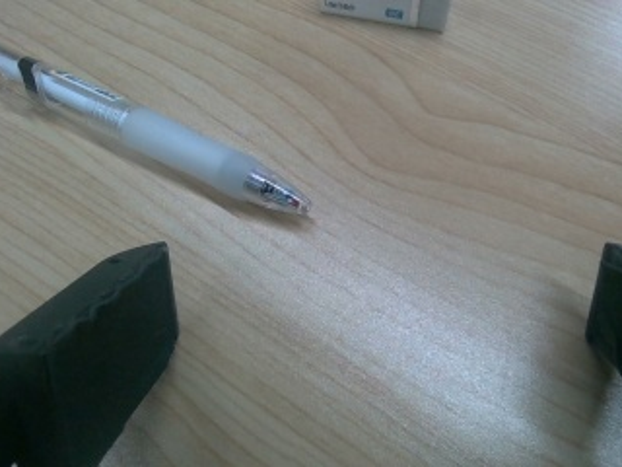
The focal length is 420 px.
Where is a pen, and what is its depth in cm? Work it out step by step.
Location: (154, 135)
Endpoints: (109, 136), (127, 99)
Span in the image = √((127 − 109)² + (136 − 99)²) = 41 px
Physical span ≈ 1.1 cm
Depth = focal length × physical span / span in the image = 420 × 1.1 / 41 = 11.3 cm
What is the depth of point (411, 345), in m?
0.095
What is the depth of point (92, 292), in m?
0.065
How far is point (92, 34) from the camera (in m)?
0.142
